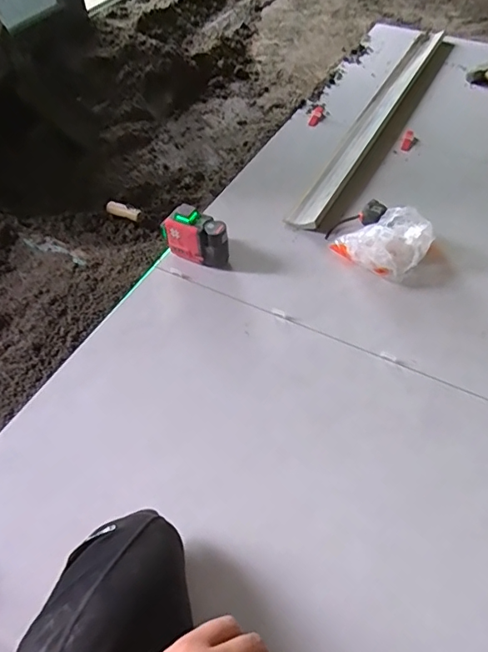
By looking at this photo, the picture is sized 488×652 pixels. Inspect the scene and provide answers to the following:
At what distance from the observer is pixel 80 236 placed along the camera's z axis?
1.337m

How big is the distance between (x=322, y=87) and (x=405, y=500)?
1.313 meters

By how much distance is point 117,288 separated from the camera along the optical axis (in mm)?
1097

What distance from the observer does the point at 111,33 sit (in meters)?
1.945

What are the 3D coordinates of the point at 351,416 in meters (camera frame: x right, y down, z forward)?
(0.189, 0.158, 0.877)

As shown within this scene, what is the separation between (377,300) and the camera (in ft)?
3.398

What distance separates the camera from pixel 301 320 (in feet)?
3.329

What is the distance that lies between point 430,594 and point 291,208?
859mm

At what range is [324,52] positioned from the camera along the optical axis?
6.383ft

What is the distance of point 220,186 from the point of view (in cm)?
133.3

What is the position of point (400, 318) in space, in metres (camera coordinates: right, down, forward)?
(0.316, -0.016, 1.010)

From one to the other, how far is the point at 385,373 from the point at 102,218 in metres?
0.851

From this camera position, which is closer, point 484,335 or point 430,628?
point 430,628

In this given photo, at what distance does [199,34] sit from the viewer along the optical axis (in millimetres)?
2012

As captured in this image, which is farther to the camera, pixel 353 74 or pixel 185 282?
pixel 353 74

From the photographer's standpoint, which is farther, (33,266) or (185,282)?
(33,266)

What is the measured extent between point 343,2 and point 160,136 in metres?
1.259

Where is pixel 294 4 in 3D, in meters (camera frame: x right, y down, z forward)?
(0.224, -1.426, 2.226)

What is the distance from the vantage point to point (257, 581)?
70.6 cm

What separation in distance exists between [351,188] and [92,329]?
28.31 inches

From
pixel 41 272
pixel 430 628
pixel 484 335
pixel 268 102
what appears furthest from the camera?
pixel 268 102

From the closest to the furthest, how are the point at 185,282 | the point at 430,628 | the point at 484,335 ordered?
the point at 430,628, the point at 484,335, the point at 185,282

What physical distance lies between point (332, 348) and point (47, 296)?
2.055ft
